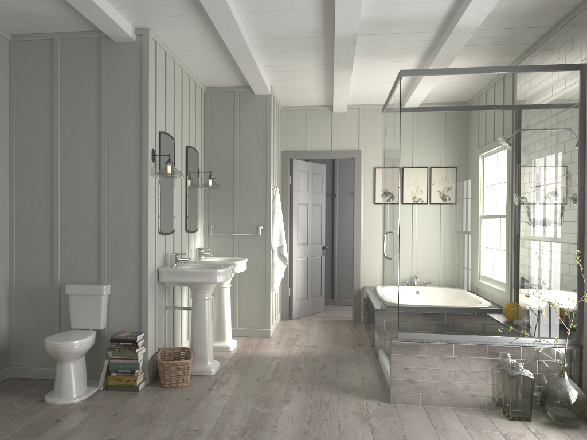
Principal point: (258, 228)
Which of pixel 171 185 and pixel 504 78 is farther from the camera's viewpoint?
pixel 171 185

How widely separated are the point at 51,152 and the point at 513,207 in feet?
11.5

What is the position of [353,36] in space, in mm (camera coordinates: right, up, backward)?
(722, 1444, -3829)

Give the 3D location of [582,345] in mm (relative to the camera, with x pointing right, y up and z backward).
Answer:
(2177, -791, -3399)

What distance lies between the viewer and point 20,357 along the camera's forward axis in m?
4.12

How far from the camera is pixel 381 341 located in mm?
4761

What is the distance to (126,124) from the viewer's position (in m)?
3.97

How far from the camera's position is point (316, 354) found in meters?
4.92

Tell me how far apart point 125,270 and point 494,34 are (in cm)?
347

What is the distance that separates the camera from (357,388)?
392cm

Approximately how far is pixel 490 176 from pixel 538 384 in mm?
1448

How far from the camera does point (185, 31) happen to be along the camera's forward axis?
4000 millimetres

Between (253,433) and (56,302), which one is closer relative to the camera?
(253,433)

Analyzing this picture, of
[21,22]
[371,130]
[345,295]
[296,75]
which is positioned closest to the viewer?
[21,22]

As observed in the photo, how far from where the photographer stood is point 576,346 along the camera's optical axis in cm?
340

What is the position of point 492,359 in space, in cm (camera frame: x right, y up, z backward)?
(161, -90, -348)

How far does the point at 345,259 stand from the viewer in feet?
25.5

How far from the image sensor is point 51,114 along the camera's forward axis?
160 inches

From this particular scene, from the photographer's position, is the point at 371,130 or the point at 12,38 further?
the point at 371,130

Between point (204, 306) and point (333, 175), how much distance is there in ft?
13.6

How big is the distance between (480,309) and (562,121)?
54.8 inches

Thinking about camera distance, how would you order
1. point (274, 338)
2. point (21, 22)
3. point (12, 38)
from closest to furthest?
1. point (21, 22)
2. point (12, 38)
3. point (274, 338)

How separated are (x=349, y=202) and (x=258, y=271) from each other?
2.71 metres
